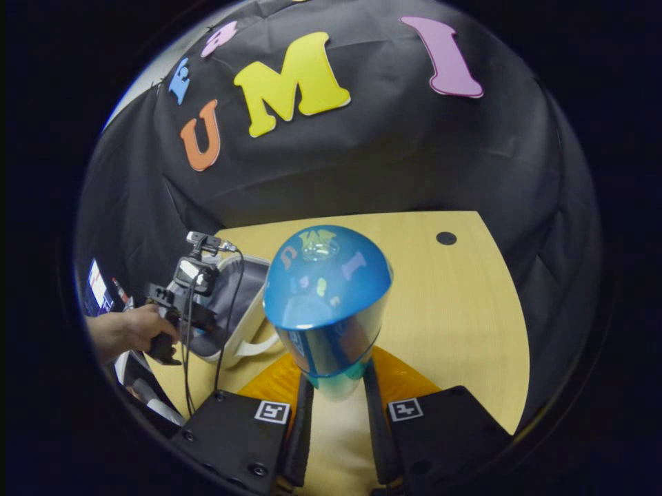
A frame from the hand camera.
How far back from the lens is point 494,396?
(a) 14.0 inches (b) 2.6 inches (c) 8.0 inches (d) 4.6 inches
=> (c)
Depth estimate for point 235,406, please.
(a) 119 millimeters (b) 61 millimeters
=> (b)
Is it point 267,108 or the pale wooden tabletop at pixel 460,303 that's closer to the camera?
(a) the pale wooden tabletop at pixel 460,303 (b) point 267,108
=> (a)
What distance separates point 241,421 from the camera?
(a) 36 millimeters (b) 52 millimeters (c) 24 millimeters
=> (b)
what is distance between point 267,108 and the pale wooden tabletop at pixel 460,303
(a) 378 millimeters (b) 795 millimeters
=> (b)
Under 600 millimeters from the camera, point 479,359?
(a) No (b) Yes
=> (b)
